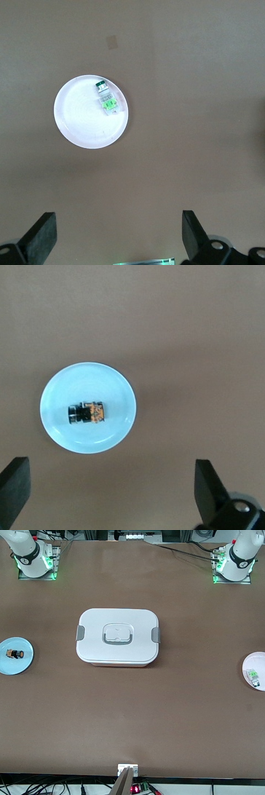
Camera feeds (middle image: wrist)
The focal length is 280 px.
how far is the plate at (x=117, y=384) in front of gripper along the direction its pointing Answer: ~394 millimeters
